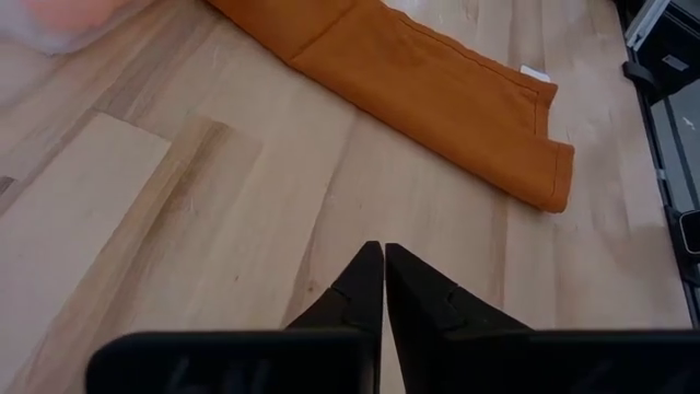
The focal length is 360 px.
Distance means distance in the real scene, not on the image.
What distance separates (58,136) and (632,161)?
1.625 ft

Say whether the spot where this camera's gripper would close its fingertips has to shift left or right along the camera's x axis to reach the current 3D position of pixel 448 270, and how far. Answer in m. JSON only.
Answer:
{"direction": "right", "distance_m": 0.054}

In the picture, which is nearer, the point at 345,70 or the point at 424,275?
the point at 424,275

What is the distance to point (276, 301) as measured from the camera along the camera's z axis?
188 millimetres

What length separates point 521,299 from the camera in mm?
249

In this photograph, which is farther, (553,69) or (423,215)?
(553,69)

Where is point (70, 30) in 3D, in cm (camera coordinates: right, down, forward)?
(-15.5, -9.4, 19.2)

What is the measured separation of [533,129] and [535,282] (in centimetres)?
14.6

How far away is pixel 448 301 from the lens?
6.8 centimetres

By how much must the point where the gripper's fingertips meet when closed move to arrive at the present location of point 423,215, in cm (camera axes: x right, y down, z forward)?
(3.9, -0.9, 13.7)

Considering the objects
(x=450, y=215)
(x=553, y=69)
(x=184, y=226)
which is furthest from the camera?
(x=553, y=69)

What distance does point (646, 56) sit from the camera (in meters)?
0.544

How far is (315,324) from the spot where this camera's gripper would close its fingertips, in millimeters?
53

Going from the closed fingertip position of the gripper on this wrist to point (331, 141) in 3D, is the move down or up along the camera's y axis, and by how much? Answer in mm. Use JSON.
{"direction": "up", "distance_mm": 60}

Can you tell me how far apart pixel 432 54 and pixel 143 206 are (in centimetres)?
26.2

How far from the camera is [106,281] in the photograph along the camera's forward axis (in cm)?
16.3

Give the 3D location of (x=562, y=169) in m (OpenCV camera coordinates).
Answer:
(0.174, -0.027, 0.291)

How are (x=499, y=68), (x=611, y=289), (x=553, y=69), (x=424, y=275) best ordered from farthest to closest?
(x=553, y=69)
(x=499, y=68)
(x=611, y=289)
(x=424, y=275)

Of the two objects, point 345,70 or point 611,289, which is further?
point 611,289

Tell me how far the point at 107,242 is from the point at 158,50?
0.126m

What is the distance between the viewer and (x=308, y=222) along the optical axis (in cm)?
21.3

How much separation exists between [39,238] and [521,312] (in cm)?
28.0

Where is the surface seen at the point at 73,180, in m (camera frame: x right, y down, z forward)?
(-0.139, -0.011, 0.174)

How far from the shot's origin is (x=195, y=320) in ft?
0.558

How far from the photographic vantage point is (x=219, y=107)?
221 mm

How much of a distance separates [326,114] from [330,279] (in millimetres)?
116

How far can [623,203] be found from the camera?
34.2 cm
